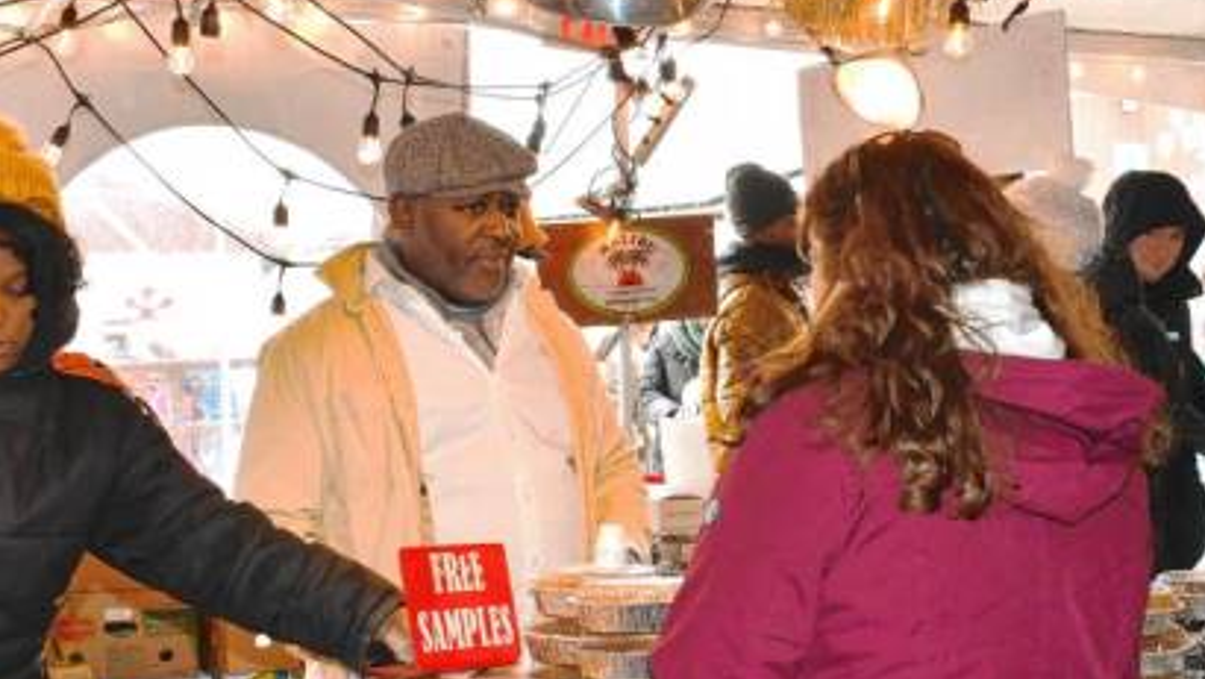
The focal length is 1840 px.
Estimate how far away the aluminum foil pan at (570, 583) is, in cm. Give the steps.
Edge pixels: (532, 602), (662, 573)
True span: about 21.5 cm
Span in the image = sqrt((662 - 532)^2 + (602 - 573)^2) = 133 px
Depth = focal length * true span / span in the image = 1840 * 21.5 / 133 = 297.4 cm
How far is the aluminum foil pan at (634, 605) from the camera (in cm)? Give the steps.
Edge pixels: (574, 603), (673, 598)
True span: about 14.8 cm
Span in the image = sqrt((673 - 574)^2 + (603 - 598)^2) = 99 px
Depth = focal length * true span / span in the image = 1840 * 14.8 / 99 = 275.1 cm
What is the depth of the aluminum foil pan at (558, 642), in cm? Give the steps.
Edge pixels: (526, 641), (583, 641)
True span: about 8.9 cm
Span in the image = 583 - 526 = 57 px
Depth = focal length * true span / span in the image = 1840 * 8.9 / 57 = 287.3 cm
